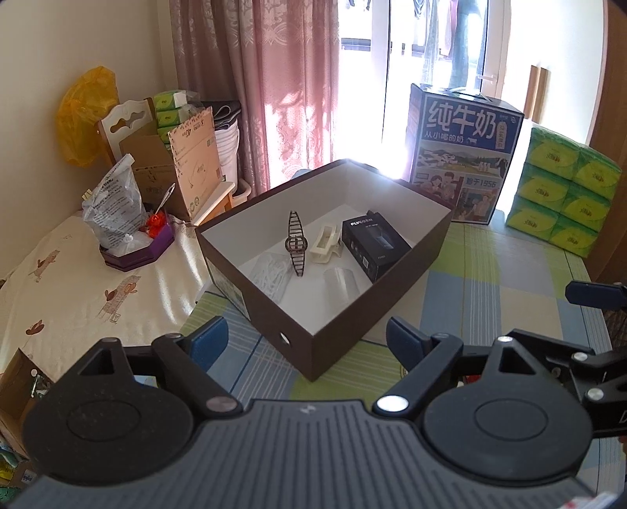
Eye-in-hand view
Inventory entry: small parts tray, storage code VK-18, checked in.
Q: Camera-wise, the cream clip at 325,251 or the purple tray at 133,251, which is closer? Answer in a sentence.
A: Of the cream clip at 325,251 and the purple tray at 133,251, the shallower in depth is the cream clip.
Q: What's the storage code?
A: VK-18
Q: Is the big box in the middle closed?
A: No, it's open.
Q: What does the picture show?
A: A black gripper faces a table with a checked cloth, holding an open brown box of small items, a blue milk carton and green packs near a bright window.
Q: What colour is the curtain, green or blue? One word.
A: Pink
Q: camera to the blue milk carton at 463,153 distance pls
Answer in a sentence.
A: The distance from the camera to the blue milk carton at 463,153 is 502 millimetres.
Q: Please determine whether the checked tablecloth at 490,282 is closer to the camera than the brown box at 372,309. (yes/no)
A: No
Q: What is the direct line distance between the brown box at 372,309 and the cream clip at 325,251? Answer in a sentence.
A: The brown box at 372,309 and the cream clip at 325,251 are 163 millimetres apart.
